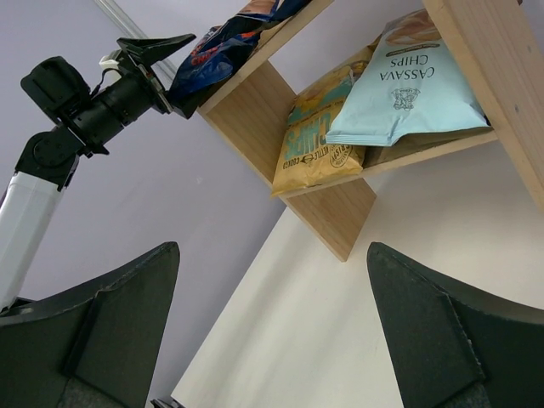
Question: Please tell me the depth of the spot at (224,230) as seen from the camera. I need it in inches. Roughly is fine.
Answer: 41 in

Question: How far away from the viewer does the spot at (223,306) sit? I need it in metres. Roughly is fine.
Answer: 0.99 m

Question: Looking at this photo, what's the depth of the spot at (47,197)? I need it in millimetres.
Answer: 440 mm

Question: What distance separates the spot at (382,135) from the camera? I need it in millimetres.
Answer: 403 mm

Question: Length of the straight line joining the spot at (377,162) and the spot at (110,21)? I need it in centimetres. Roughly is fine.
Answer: 88 cm

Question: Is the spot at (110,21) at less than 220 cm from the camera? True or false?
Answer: True

